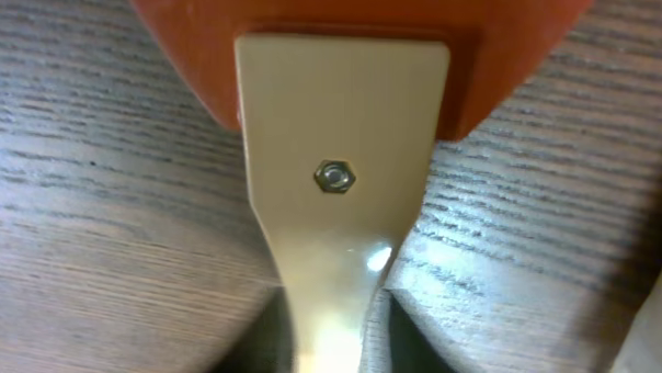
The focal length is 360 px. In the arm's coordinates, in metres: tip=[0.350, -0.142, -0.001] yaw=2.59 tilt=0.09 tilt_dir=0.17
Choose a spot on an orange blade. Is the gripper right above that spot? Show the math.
Orange blade: at (344, 10)
Going straight down, the gripper lands at: (329, 304)
Gap right in the picture ≈ 0.003 m
Gap up in the picture ≈ 0.073 m
Picture right, in the arm's axes = (cos(yaw), sin(yaw)) = (cos(2.59), sin(2.59)) = (-0.852, 0.524)
Picture up, in the arm's axes = (-sin(yaw), cos(yaw)) = (-0.524, -0.852)
Move = gap right × picture right + gap up × picture up = 0.003 × (-0.852, 0.524) + 0.073 × (-0.524, -0.852) = (-0.041, -0.061) m
Goal = tip + move = (0.350, -0.142) + (-0.041, -0.061) = (0.309, -0.203) m
Length of the move = √((-0.041)² + (-0.061)²) = 0.073 m
Lined up (within 0.02 m)? 0.073 ≥ 0.02, so no
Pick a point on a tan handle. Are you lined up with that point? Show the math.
Tan handle: at (339, 176)
Going straight down, the gripper lands at: (329, 304)
Gap right in the picture ≈ 0.003 m
Gap up in the picture ≈ 0.047 m
Picture right, in the arm's axes = (cos(yaw), sin(yaw)) = (cos(2.59), sin(2.59)) = (-0.852, 0.524)
Picture up, in the arm's axes = (-sin(yaw), cos(yaw)) = (-0.524, -0.852)
Move = gap right × picture right + gap up × picture up = 0.003 × (-0.852, 0.524) + 0.047 × (-0.524, -0.852) = (-0.027, -0.038) m
Goal = tip + move = (0.350, -0.142) + (-0.027, -0.038) = (0.323, -0.180) m
Length of the move = √((-0.027)² + (-0.038)²) = 0.047 m
Lined up (within 0.02 m)? 0.047 ≥ 0.02, so no
